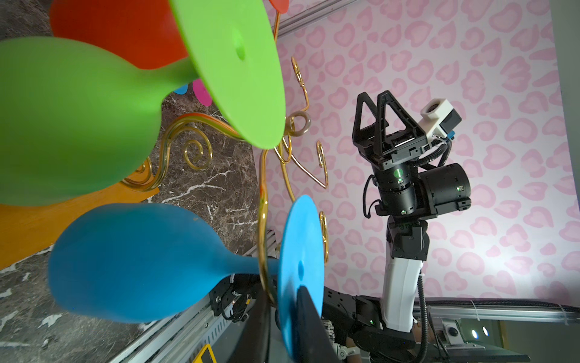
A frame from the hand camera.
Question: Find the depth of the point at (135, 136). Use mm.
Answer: Looking through the camera, the point at (135, 136) is about 107 millimetres away.

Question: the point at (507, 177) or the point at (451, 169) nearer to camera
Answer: Of the two, the point at (507, 177) and the point at (451, 169), the one nearest the camera is the point at (451, 169).

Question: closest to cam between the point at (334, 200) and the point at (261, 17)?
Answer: From the camera's viewpoint, the closer of the point at (334, 200) and the point at (261, 17) is the point at (261, 17).

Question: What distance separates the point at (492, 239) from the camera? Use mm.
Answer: The distance from the camera to the point at (492, 239) is 633 millimetres.

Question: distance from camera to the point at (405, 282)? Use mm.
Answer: In camera coordinates, the point at (405, 282) has a depth of 388 millimetres.

